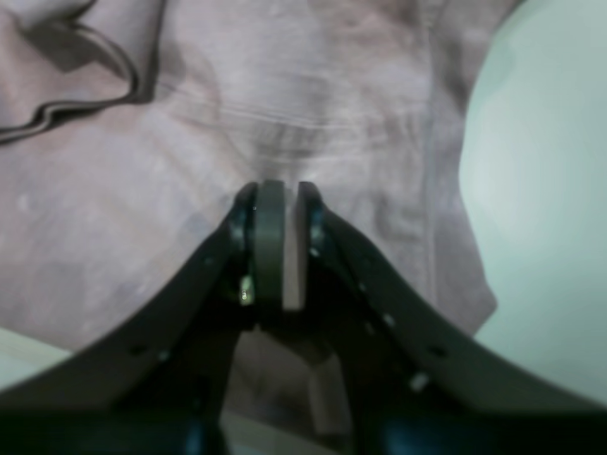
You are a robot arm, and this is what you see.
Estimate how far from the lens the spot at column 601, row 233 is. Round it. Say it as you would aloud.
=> Thirteen centimetres
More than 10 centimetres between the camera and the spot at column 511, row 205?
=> Yes
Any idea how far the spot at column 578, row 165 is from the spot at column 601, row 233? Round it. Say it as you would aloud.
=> Three centimetres
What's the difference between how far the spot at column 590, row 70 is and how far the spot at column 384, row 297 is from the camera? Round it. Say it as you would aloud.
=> Seven centimetres
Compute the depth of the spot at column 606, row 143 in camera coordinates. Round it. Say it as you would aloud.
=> Thirteen centimetres
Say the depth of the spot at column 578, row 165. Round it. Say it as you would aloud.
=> Thirteen centimetres
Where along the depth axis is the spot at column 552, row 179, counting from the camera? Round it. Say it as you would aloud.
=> Thirteen centimetres
